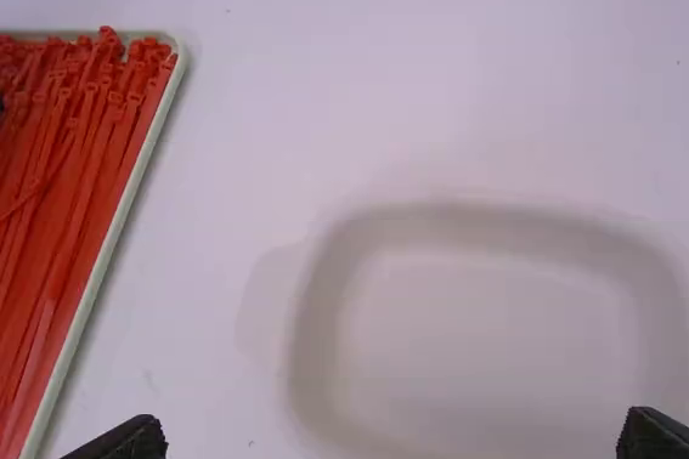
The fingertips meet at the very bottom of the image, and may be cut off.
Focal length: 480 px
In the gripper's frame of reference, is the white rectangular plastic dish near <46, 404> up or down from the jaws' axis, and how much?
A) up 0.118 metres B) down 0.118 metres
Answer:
B
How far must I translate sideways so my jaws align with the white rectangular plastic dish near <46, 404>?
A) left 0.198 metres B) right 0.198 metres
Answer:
A
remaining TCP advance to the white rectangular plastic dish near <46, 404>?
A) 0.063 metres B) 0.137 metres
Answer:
B
